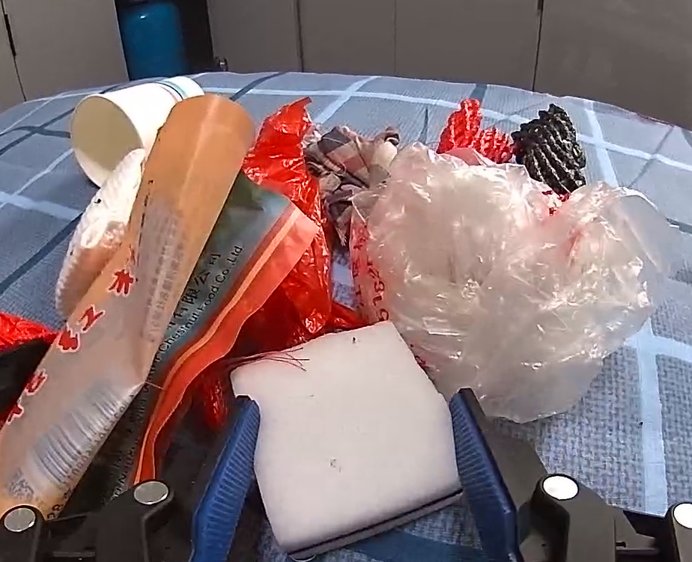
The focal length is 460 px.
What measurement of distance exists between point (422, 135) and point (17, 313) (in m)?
0.27

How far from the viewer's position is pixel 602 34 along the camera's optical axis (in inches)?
33.14

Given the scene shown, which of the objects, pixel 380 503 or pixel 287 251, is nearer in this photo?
pixel 380 503

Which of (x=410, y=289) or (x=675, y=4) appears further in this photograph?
(x=675, y=4)

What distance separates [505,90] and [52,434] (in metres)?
0.41

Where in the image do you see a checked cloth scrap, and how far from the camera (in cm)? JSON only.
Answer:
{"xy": [347, 164], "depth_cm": 22.1}

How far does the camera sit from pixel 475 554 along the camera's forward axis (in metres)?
0.11

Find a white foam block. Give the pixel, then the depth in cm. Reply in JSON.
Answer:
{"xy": [347, 433], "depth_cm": 11.3}

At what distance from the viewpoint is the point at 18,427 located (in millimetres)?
100

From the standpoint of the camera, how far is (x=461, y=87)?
381 mm

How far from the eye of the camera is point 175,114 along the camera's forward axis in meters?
0.13

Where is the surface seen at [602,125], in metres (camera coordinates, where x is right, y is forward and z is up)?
(0.216, 0.333, 0.133)

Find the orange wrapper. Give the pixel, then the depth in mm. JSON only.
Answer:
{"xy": [160, 275], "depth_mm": 111}

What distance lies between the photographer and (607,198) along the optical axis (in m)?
0.12

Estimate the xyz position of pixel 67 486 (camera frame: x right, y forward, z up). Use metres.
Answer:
(-0.066, 0.087, -0.049)

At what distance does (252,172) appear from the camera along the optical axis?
17.8 cm

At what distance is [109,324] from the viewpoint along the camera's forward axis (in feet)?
0.39

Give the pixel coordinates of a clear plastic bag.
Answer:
(505, 261)

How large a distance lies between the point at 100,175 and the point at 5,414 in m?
0.21

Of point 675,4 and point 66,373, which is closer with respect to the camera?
point 66,373
